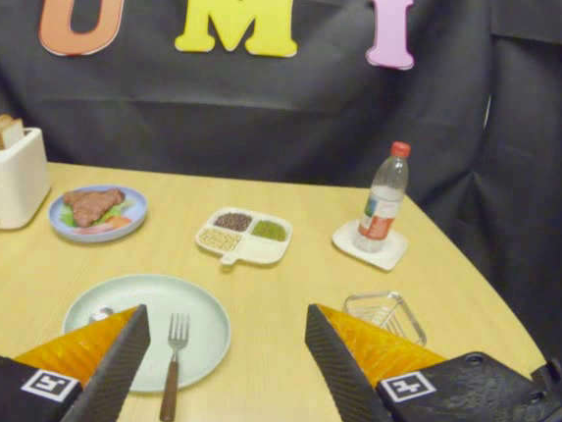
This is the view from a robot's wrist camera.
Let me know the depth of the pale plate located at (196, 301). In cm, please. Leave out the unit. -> 38.8
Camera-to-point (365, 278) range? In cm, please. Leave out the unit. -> 50.4
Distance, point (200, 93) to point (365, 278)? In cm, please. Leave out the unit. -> 69.8
